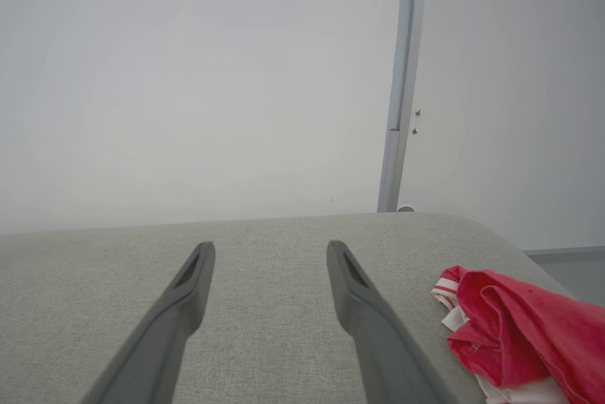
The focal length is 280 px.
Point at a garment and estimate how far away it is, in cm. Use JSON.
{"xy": [535, 334], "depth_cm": 16.5}
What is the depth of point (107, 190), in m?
0.628
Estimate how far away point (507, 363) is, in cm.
17.4
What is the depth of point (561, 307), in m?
0.176
